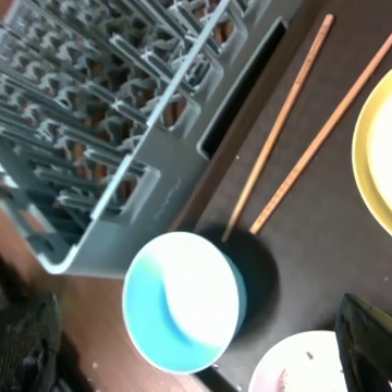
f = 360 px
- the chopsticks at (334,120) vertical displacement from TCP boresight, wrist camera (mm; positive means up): 1
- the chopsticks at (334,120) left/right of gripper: right
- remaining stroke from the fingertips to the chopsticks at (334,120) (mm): 241
